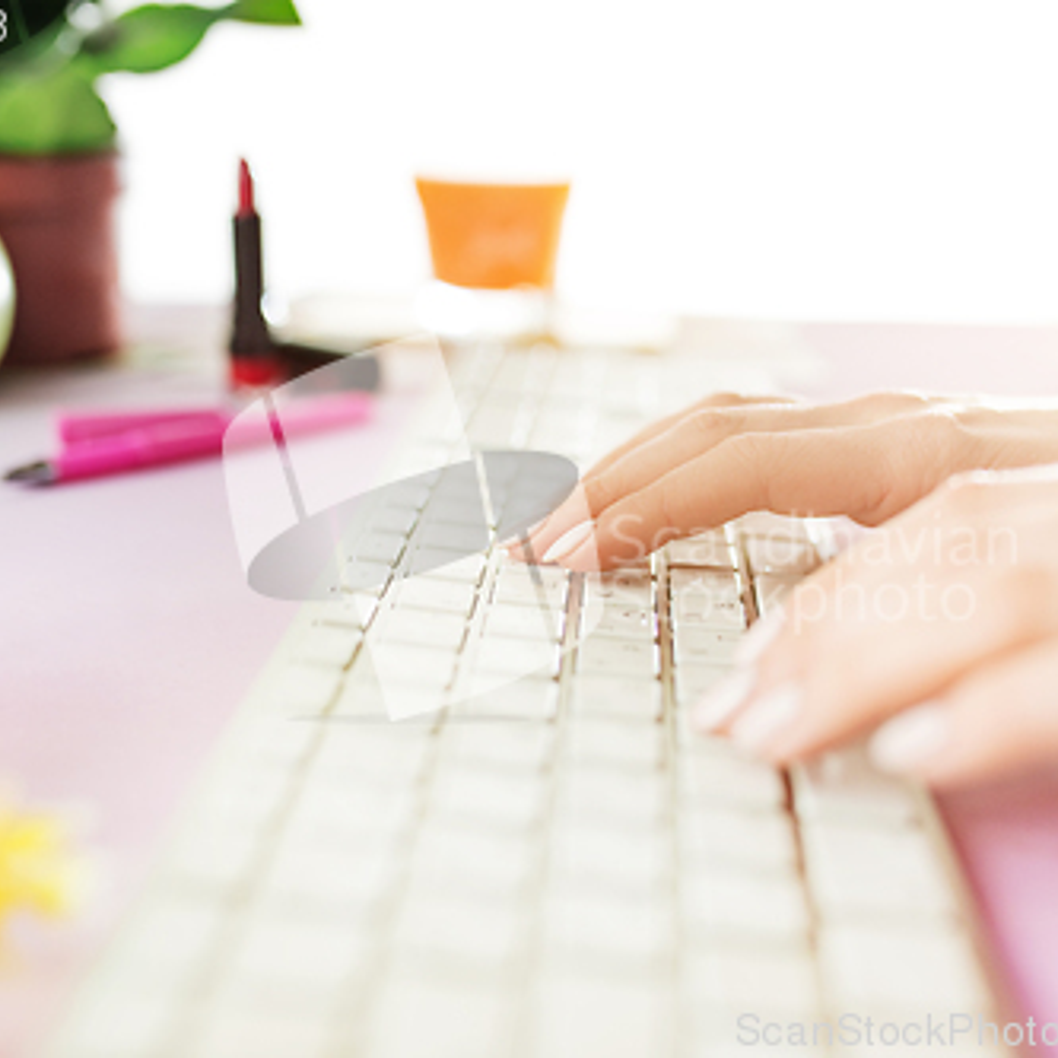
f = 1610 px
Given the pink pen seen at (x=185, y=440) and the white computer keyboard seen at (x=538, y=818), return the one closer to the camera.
the white computer keyboard
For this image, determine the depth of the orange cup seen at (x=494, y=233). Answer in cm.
about 64.9 centimetres
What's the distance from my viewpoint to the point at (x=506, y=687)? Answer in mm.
about 333 millimetres
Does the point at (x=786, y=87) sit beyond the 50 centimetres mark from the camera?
yes
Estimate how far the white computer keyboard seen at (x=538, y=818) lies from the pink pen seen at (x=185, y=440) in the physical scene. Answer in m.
about 0.230 metres
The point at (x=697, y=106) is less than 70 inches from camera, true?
yes
